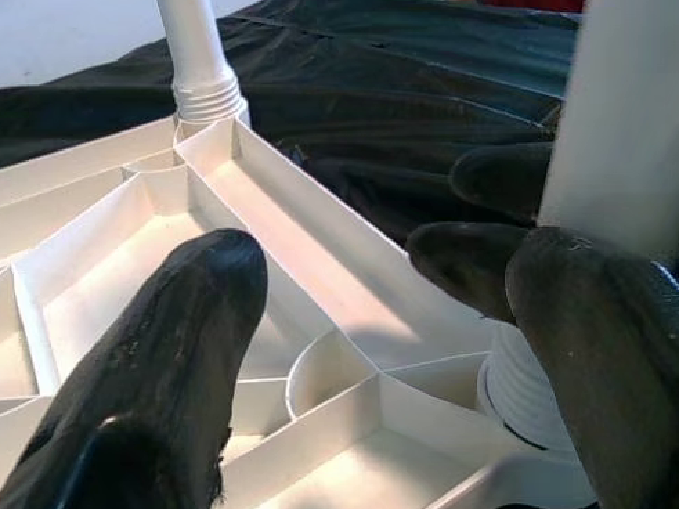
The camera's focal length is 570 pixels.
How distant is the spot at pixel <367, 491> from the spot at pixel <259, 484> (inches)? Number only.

1.3

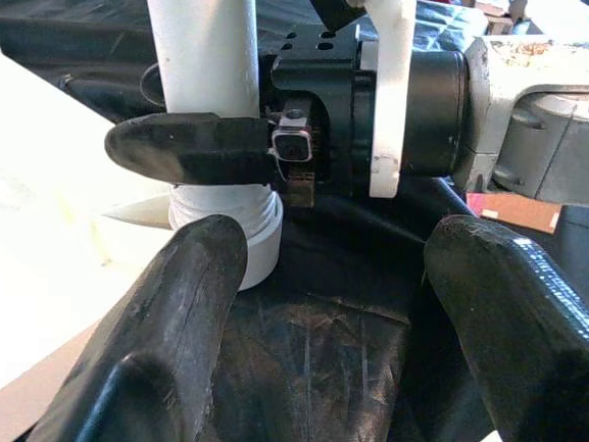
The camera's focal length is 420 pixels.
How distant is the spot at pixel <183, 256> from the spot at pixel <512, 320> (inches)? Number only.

2.2

